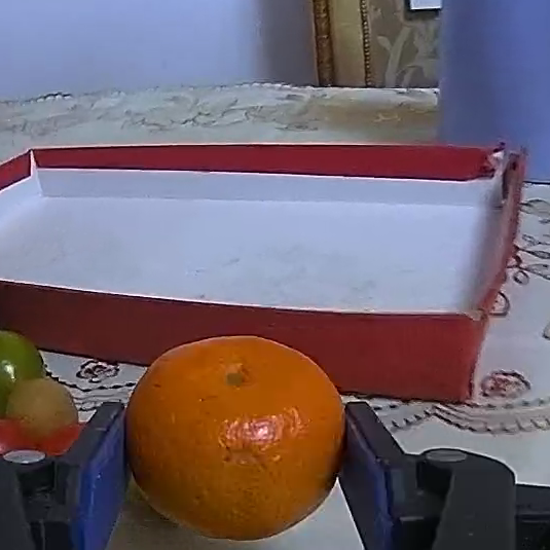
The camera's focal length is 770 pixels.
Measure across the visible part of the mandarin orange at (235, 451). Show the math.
Actual size ≈ 3.7 cm
Opposite edges: (235, 336), (235, 542)
Size in pixels = 542 - 336 = 206 px
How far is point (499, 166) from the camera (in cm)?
40.6
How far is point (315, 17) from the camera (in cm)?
99.8
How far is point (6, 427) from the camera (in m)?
0.234
